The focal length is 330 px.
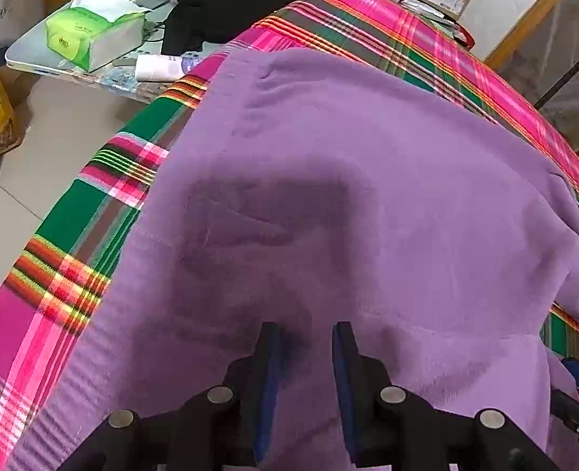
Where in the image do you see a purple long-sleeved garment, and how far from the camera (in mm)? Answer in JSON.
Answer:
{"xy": [366, 202], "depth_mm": 179}

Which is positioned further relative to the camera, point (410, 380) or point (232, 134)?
point (232, 134)

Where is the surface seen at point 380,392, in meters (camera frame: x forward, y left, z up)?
(0.075, -0.023, -0.041)

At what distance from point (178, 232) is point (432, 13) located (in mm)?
1151

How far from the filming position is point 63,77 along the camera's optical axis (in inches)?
13.02

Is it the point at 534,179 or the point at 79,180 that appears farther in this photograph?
the point at 534,179

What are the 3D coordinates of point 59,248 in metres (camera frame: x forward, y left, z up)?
(0.130, 0.111, -0.005)

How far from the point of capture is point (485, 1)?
0.817m

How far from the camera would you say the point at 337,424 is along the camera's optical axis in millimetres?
122

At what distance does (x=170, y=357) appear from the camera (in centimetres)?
11.7

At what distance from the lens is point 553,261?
0.622 feet

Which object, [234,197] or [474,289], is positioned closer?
[234,197]

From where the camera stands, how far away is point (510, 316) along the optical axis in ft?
0.576

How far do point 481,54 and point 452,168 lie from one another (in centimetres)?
119.9

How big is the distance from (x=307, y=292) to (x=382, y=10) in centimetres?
44.2

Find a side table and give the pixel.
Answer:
(46, 61)

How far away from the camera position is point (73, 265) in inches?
5.08

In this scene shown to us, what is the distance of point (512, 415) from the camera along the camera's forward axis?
14.1cm

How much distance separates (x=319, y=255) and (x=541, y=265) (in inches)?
7.06
